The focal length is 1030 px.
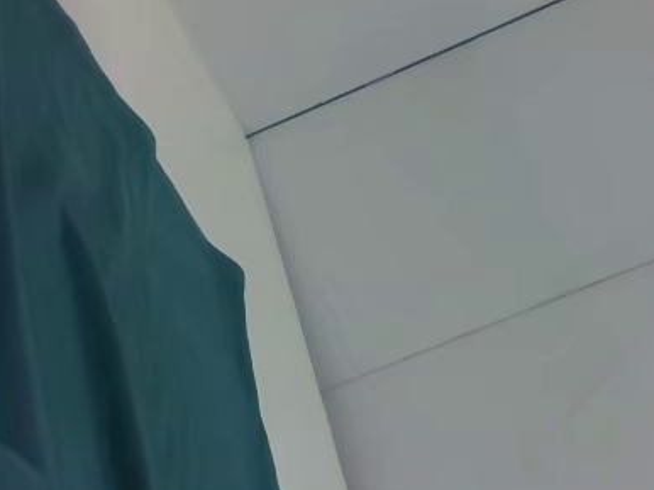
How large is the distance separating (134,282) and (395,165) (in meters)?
0.73

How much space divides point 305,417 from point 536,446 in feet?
0.78

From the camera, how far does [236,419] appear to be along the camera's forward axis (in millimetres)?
679

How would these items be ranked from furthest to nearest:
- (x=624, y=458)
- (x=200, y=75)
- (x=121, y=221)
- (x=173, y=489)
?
(x=200, y=75) > (x=624, y=458) > (x=121, y=221) > (x=173, y=489)

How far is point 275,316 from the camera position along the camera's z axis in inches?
40.53

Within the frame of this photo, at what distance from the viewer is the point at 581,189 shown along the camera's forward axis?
1.17m

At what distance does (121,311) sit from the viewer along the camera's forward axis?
0.52 m

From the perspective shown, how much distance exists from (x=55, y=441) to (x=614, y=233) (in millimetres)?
851

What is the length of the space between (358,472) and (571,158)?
43.2 cm

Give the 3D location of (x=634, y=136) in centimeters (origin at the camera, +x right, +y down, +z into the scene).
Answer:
(34.4, -12.1, 117.8)

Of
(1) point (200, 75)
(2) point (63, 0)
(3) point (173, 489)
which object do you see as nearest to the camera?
(3) point (173, 489)

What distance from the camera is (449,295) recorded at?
3.779 feet

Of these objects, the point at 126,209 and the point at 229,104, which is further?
the point at 229,104

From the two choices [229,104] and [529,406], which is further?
[229,104]

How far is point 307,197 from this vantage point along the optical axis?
1.29 metres

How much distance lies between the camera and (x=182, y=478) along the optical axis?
0.52 metres

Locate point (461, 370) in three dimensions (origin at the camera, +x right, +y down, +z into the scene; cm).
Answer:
(14.4, 13.4, 110.0)

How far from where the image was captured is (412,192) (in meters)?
1.24

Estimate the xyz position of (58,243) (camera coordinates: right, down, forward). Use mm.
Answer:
(-126, -1, 484)

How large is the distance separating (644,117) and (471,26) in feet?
0.81

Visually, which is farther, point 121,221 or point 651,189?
point 651,189

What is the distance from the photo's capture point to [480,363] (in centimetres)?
109.8

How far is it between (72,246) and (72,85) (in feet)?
0.53
